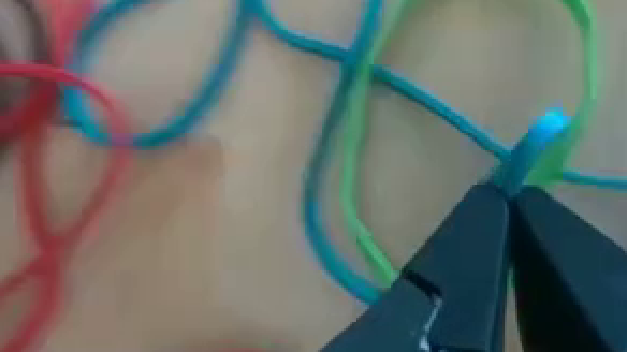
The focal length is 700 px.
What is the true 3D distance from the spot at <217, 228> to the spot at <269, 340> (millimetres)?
22 mm.
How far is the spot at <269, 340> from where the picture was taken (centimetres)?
12.7 cm.
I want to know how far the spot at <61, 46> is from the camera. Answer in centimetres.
14.3 cm.
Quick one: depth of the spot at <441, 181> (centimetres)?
12.6 cm.
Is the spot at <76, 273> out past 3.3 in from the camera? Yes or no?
Yes.
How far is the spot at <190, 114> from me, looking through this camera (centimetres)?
13.6 cm.
